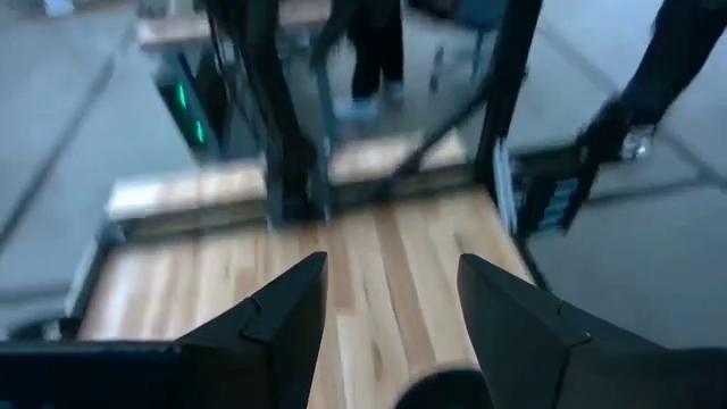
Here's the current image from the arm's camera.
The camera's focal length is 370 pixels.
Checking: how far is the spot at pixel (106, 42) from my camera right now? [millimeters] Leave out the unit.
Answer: 3464
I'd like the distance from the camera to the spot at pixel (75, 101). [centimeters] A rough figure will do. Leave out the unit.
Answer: 281
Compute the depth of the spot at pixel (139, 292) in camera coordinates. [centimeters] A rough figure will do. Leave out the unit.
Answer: 62
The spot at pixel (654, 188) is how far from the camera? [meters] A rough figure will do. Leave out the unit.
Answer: 1.82
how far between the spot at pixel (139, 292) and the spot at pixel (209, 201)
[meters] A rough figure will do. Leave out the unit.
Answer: 0.20
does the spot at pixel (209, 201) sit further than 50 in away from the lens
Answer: no
